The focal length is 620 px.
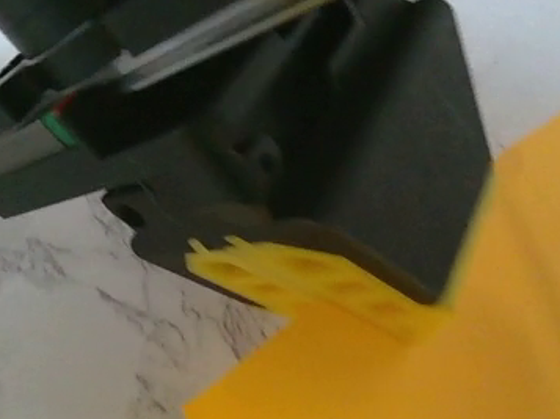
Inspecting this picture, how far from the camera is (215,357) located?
0.546 feet

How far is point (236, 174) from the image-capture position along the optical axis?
8.2cm

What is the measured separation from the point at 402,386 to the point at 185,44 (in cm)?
11.6

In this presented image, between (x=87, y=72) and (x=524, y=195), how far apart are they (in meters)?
0.15

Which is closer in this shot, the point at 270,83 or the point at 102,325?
the point at 270,83

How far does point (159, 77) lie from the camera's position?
79 millimetres

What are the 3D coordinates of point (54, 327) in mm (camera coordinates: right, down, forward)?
(-63, 32, 164)

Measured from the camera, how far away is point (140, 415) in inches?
6.08

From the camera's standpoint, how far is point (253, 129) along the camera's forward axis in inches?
3.36

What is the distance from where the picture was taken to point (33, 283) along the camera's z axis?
171 mm

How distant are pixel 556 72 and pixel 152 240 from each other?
19.7cm

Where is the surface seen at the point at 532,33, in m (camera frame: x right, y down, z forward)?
(0.100, -0.070, 0.263)

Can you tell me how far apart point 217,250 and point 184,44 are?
0.134 feet

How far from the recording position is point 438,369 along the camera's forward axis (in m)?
0.16

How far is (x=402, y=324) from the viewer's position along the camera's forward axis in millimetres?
123

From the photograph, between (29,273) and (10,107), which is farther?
(29,273)

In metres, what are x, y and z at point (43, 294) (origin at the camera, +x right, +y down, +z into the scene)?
(-0.067, 0.024, 0.169)

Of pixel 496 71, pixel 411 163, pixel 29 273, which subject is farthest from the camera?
pixel 496 71

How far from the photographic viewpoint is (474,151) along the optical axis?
4.76 inches

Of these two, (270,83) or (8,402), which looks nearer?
(270,83)

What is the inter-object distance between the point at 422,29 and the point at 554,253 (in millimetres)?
105

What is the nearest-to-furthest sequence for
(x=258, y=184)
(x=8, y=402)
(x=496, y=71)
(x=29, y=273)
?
(x=258, y=184)
(x=8, y=402)
(x=29, y=273)
(x=496, y=71)
